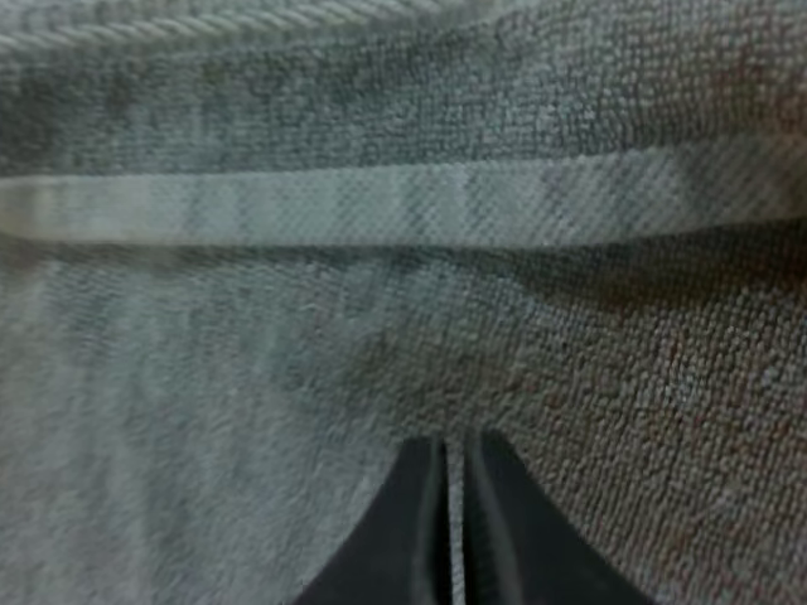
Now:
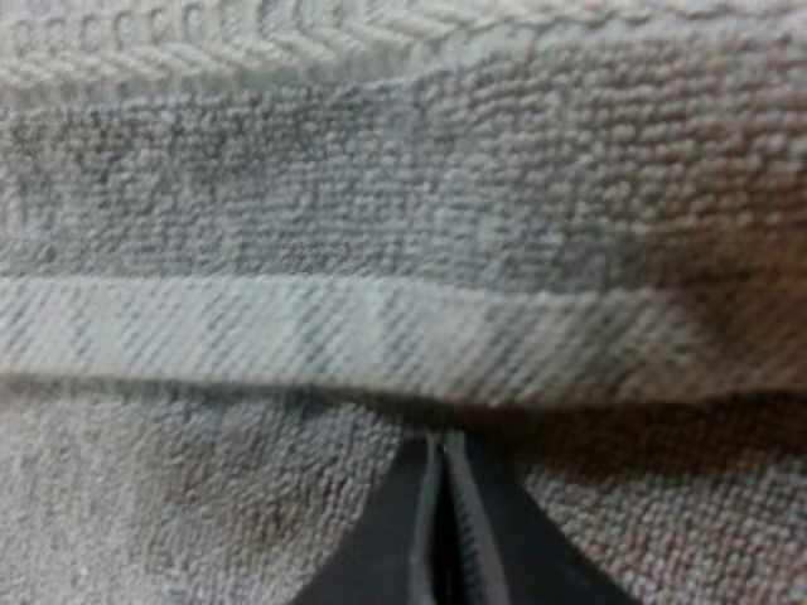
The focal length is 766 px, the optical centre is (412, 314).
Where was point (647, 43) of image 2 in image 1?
out of view
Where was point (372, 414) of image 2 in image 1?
[454, 266]
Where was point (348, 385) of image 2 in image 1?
[440, 242]
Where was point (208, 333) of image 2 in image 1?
[338, 208]
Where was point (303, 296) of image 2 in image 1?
[408, 179]
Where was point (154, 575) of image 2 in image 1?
[288, 392]
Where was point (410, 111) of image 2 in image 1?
[491, 42]
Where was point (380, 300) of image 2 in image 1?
[465, 178]
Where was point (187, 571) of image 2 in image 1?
[313, 388]
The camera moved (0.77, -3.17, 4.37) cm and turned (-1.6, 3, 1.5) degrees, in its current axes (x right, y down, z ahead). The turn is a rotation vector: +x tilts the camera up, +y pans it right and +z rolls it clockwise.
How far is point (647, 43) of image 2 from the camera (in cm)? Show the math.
In image 1: out of view, so can't triangulate
Estimated depth ≈ 9.7 cm
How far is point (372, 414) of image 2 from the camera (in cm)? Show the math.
In image 1: (454, 266)
Lens distortion: small
Without the rotation = (454, 266) rotated by (1.6, -3, -1.5) degrees = (412, 244)
Shift in y = 244 - 414 = -170 px
Pixels from centre = 244 - 314 = -70 px
Depth = (focal length · move down - pixels from centre · move ahead) / shift = (766 · (-3.17) - (-70) · 4.37) / (-170) = (-2428.22 - (-305.9)) / (-170) = -2122.32 / (-170) = 12.5 cm
